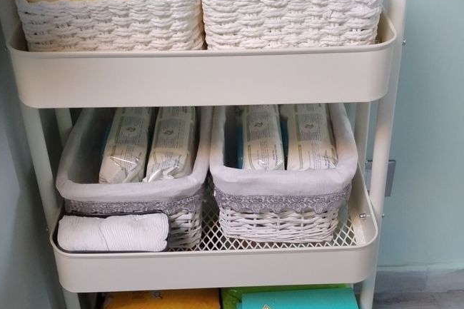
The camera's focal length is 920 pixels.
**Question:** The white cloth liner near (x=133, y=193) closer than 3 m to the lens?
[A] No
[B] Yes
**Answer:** B

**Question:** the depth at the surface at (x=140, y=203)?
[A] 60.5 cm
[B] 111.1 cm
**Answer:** B

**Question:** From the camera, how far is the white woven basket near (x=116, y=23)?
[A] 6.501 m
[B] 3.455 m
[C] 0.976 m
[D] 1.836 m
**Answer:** C

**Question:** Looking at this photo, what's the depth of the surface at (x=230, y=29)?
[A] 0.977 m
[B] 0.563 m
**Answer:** A

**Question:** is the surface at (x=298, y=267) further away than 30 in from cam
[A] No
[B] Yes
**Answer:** B

